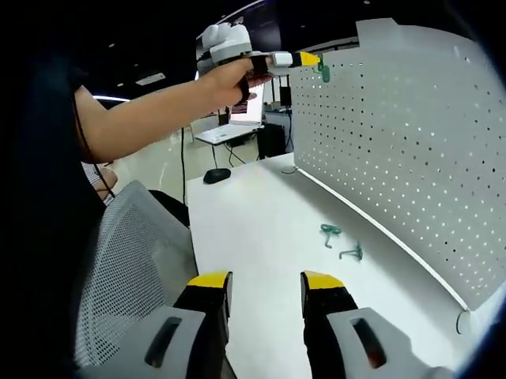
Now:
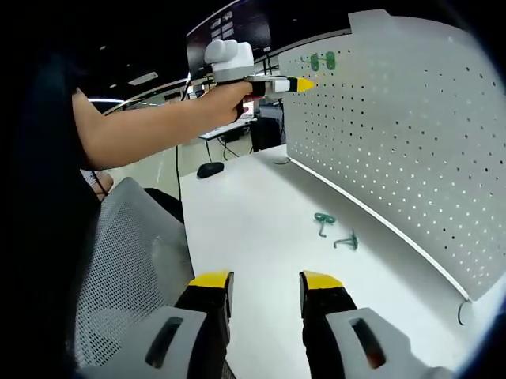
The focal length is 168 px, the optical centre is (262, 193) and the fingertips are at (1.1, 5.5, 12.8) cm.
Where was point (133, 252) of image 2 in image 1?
[138, 256]
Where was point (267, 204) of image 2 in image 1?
[274, 213]
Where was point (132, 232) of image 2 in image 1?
[137, 235]
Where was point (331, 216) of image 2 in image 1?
[337, 228]
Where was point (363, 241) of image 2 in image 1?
[367, 253]
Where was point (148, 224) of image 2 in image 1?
[154, 227]
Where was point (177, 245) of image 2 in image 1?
[183, 250]
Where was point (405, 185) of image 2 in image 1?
[410, 198]
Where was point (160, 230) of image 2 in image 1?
[165, 234]
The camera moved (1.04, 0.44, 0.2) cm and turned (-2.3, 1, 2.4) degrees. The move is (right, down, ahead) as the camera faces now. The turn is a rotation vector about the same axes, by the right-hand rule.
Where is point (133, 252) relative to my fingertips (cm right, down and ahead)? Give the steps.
Match in image 1: (138, 256)
Lens distortion: too large to triangulate
Estimated depth ~ 18.2 cm
Right of the camera ~ -19.3 cm
Down from the camera ~ 8.7 cm
From the fingertips = (right, down, depth) - fingertips = (-19.3, 8.7, 18.2) - (1.1, 5.5, 12.8) = (-20.4, 3.2, 5.4) cm
If I closed now, would that point be between the fingertips? no
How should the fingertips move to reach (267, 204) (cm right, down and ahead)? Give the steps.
Match in image 1: (274, 213)
Lens distortion: small
With the camera's turn undone = (274, 213) rotated by (2.3, -1, -2.4) degrees = (272, 206)
Disparity in x = 272 - 267 = 5 px, too small to triangulate
Estimated depth ~ 39.0 cm
Right of the camera = (x - centre x) * depth / focal length = (267 - 262) * 39.0 / 168 = 1.2 cm
Down from the camera = (y - centre y) * depth / focal length = (204 - 193) * 39.0 / 168 = 2.6 cm
From the fingertips = (right, down, depth) - fingertips = (1.2, 2.6, 39.0) - (1.1, 5.5, 12.8) = (0.1, -2.9, 26.2) cm
If I closed now, would that point be between the fingertips? no
